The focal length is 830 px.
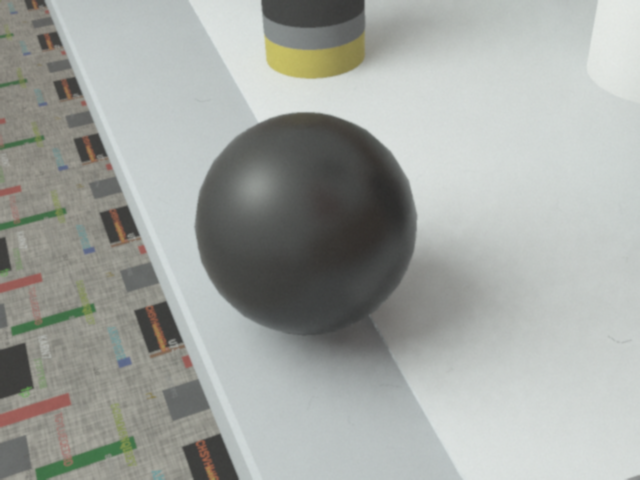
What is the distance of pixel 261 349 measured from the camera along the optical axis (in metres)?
0.258

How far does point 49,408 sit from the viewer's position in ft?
3.440

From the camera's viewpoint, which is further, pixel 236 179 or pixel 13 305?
pixel 13 305

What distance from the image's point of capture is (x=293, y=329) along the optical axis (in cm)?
23.7

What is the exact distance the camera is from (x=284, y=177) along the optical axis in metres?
0.219

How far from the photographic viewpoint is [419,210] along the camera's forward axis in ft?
1.015

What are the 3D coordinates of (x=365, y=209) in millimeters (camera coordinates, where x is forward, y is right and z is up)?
(221, 12, 8)

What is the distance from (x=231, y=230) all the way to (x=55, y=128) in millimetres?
1489

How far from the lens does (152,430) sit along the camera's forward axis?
1.014m

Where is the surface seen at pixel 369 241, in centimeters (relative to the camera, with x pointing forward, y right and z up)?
(22.2, 1.3, 0.0)

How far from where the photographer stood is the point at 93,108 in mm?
407

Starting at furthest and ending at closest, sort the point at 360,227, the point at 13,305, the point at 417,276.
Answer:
the point at 13,305, the point at 417,276, the point at 360,227

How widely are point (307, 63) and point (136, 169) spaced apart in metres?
0.102

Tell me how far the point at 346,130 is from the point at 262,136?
24 millimetres

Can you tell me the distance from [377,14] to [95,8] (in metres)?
0.165

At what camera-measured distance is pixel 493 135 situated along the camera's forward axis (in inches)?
13.76

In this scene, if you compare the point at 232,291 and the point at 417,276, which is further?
the point at 417,276
